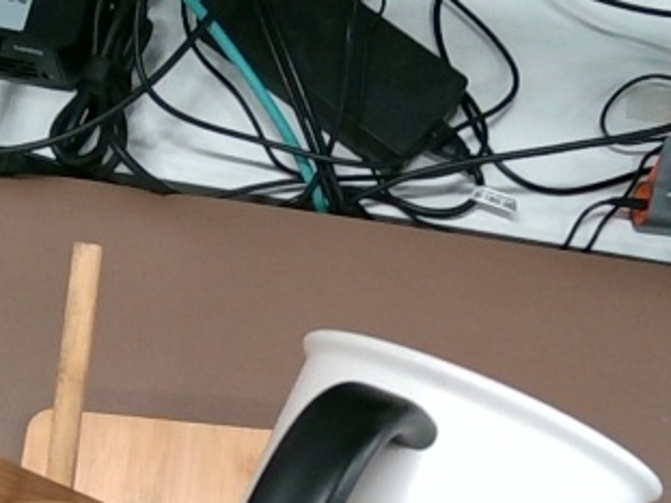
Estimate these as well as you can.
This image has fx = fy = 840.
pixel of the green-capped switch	not found
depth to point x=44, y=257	0.53 meters
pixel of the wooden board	x=145, y=493
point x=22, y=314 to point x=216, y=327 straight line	0.12 meters
